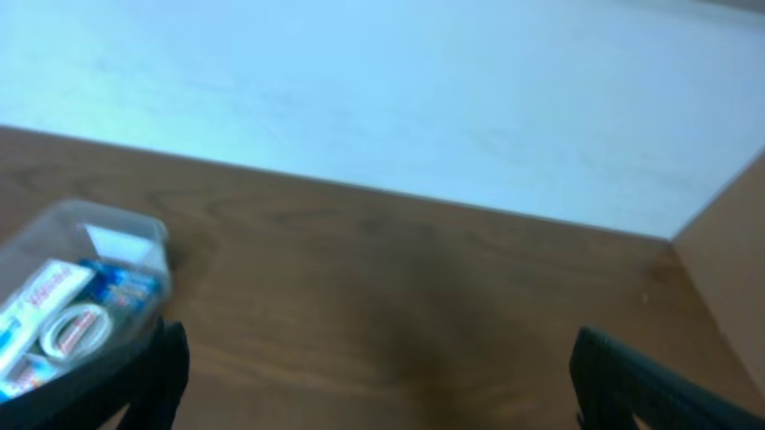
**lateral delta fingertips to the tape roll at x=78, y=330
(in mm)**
Left 296 mm.

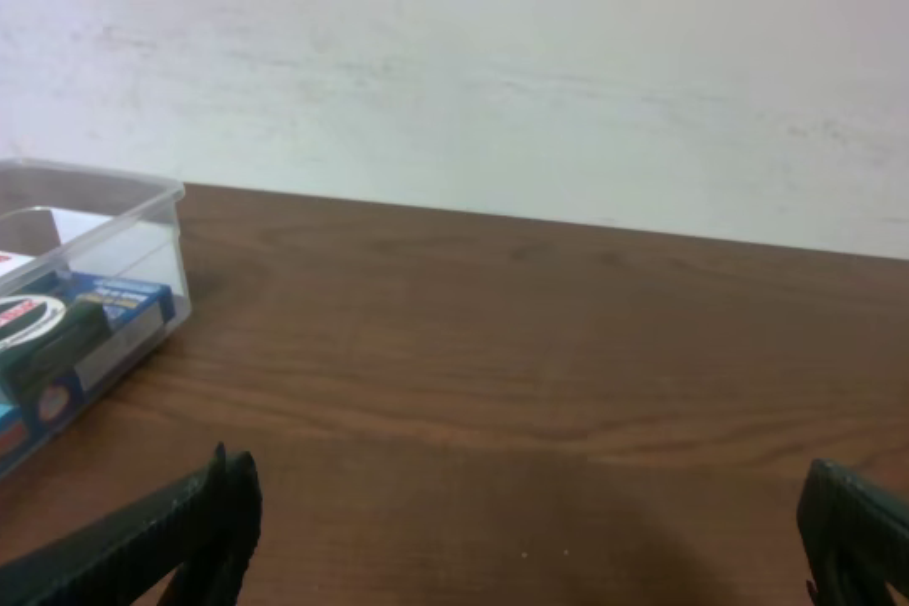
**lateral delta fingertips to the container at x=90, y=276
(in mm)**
Left 252 mm.

